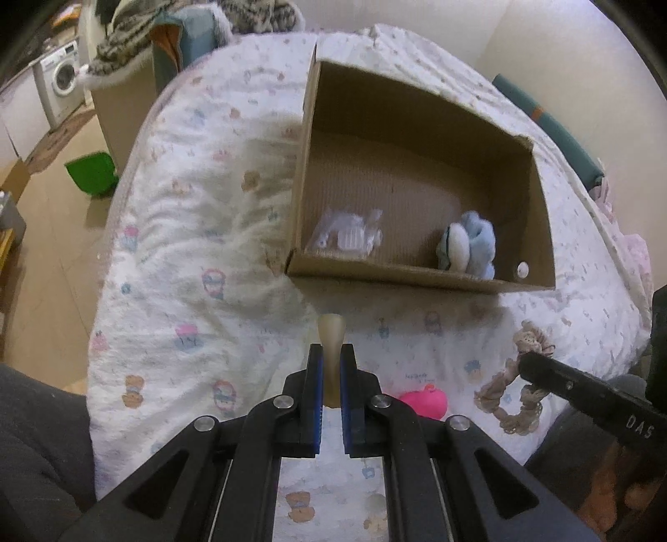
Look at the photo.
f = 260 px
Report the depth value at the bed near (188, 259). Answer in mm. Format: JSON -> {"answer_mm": 204}
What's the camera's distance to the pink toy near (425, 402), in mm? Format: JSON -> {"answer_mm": 174}
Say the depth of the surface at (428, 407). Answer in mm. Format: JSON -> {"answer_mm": 172}
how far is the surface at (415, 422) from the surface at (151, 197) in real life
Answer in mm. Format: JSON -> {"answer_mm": 300}
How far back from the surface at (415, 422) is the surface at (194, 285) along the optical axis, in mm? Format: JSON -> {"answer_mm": 128}
